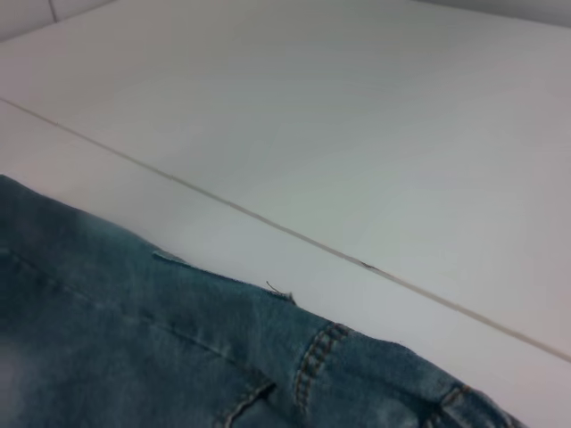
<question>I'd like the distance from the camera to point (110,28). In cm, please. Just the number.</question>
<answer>88.3</answer>
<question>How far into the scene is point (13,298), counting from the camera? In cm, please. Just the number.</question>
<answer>40.9</answer>
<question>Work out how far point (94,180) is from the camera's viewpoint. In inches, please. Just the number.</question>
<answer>21.2</answer>
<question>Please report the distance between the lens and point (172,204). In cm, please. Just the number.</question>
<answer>49.5</answer>
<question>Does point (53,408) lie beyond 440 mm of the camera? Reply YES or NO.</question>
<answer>NO</answer>
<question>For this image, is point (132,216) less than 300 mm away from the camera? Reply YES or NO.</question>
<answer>NO</answer>
